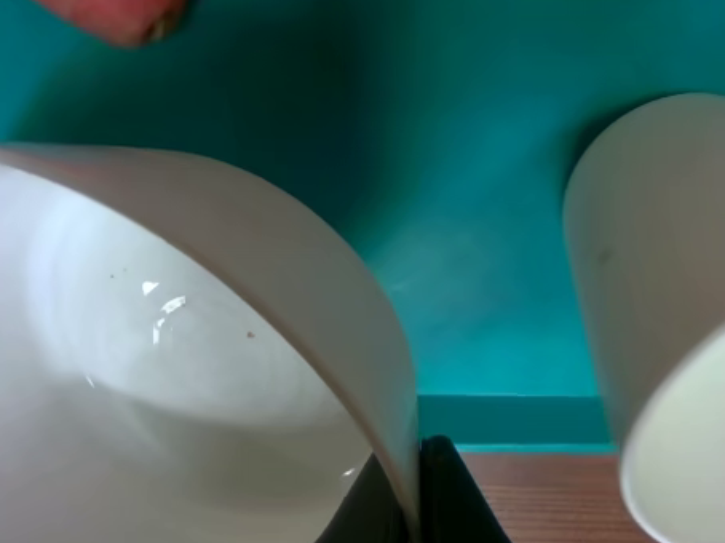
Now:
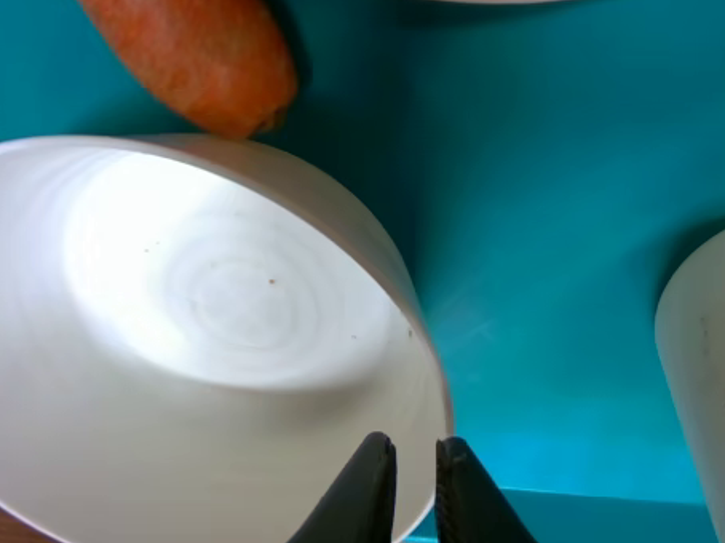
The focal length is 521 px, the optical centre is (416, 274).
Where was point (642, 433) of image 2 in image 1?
[566, 331]
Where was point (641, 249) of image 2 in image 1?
[544, 145]
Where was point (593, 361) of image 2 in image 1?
[511, 262]
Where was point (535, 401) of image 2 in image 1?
[462, 306]
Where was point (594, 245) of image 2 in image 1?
[499, 143]
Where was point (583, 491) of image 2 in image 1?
[517, 392]
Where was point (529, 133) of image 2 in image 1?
[424, 31]
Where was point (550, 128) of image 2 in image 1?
[443, 25]
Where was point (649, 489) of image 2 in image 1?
[577, 386]
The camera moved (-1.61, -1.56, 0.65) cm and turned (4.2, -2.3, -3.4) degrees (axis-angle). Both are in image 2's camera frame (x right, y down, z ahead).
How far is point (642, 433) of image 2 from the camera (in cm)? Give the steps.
In image 1: (566, 331)
Lens distortion: small
Corrected for the turn = (566, 331) rotated by (-4.2, 2.3, 3.4) degrees = (586, 381)
Shift in x = 586 − 642 = -56 px
Pixels from centre = 586 − 416 = 170 px
Depth = (focal length × move right − pixels from centre × move ahead) ÷ shift = (521 × (-1.61) − 170 × 0.65) ÷ (-56) = (-838.81 − 110.5) ÷ (-56) = -949.31 ÷ (-56) = 17.0 cm
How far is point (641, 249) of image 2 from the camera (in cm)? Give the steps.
In image 1: (544, 145)
Lens distortion: small
Corrected for the turn = (544, 145) rotated by (-4.2, 2.3, 3.4) degrees = (571, 192)
Shift in x = 571 − 641 = -70 px
Pixels from centre = 571 − 416 = 155 px
Depth = (focal length × move right − pixels from centre × move ahead) ÷ shift = (521 × (-1.61) − 155 × 0.65) ÷ (-70) = (-838.81 − 100.75) ÷ (-70) = -939.56 ÷ (-70) = 13.4 cm
